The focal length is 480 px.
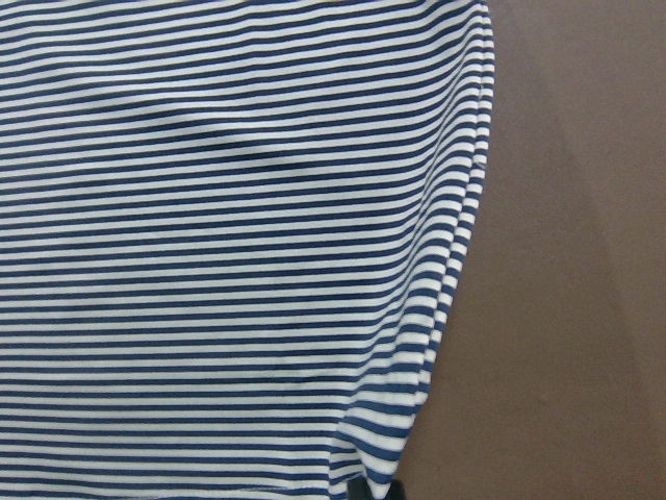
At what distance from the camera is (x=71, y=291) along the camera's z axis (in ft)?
0.793

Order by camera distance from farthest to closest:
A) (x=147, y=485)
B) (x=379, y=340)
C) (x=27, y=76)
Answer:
(x=27, y=76) > (x=147, y=485) > (x=379, y=340)

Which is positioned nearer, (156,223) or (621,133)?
(621,133)

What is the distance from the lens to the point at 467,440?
0.699 ft

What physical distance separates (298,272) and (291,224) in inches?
0.91

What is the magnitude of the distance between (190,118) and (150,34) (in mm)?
54

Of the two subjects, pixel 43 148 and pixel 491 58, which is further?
pixel 43 148

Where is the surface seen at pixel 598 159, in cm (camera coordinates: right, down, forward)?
(11.6, -3.9, 21.2)

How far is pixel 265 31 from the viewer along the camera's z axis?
241 mm

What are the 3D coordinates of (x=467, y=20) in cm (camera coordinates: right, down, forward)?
(6.1, -10.5, 22.0)

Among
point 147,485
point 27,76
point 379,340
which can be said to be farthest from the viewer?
point 27,76

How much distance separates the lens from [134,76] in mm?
245

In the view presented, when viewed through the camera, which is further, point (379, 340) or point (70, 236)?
point (70, 236)

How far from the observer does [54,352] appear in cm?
24.1

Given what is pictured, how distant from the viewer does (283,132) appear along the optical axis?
0.765 ft

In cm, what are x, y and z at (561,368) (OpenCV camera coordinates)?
(9.9, 5.2, 21.0)

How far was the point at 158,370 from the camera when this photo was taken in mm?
234

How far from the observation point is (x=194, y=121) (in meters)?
0.236

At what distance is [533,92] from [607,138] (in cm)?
3.8

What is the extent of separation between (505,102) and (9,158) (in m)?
0.249

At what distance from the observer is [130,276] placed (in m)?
0.238

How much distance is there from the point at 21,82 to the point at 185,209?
115 millimetres

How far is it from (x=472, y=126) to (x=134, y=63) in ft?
0.567
